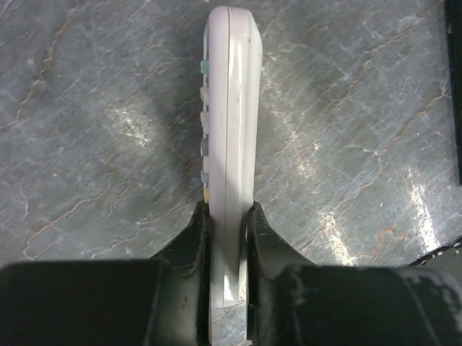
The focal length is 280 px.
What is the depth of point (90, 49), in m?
0.13
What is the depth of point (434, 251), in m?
0.21
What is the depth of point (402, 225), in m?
0.20
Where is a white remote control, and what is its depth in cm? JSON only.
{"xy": [232, 63], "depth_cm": 9.9}
